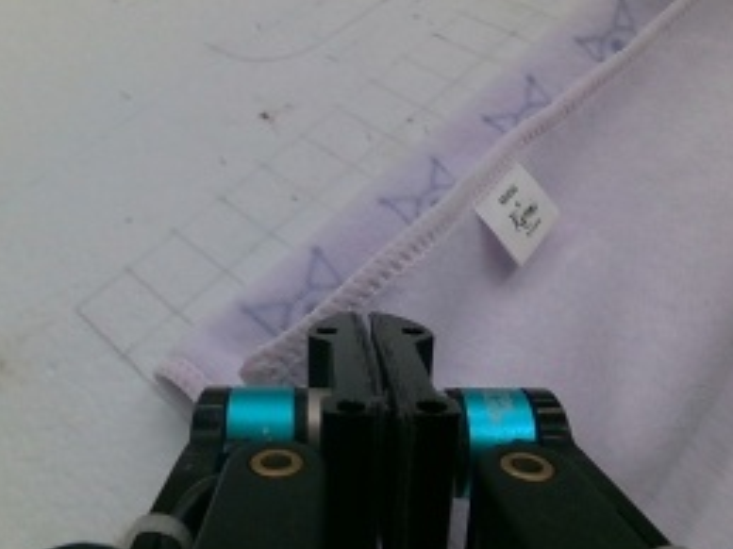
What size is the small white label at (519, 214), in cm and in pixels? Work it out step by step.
Physical span ≈ 2.1 cm
Opposite edges: (496, 188), (542, 241)
Span in the image = √((542 − 496)² + (241 − 188)²) = 70 px
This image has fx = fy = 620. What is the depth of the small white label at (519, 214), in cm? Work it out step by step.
Depth = focal length × physical span / span in the image = 620 × 2.1 / 70 = 18.6 cm
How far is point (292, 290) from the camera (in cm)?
18.0
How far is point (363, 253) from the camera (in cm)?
18.5
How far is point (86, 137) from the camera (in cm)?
22.5
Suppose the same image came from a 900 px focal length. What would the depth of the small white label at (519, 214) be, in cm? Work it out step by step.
Depth = focal length × physical span / span in the image = 900 × 2.1 / 70 = 27.0 cm
